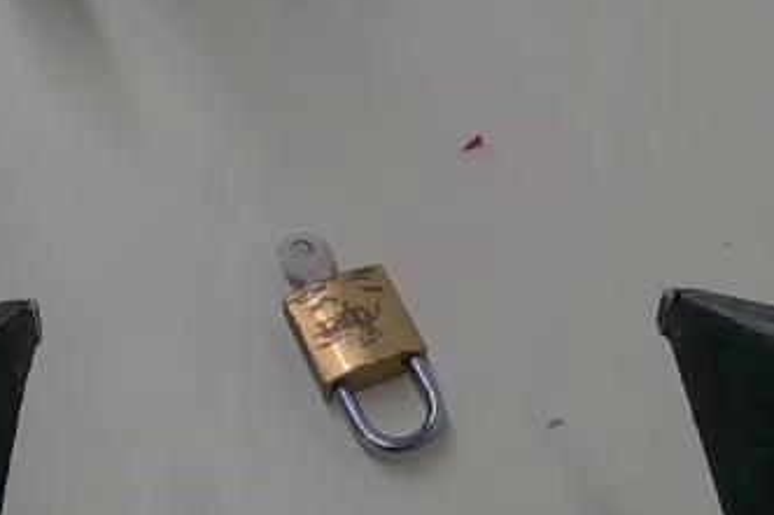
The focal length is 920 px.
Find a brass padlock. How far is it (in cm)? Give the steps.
Pixel: (355, 334)
Edges: (309, 365), (409, 315)
Span in pixels = sqrt((409 - 309)^2 + (365 - 315)^2) = 112 px
True span: about 2.4 cm
Depth = focal length * true span / span in pixels = 920 * 2.4 / 112 = 19.7 cm
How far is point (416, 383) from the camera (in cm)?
19.6
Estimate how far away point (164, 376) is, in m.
0.202
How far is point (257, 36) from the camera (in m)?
0.263
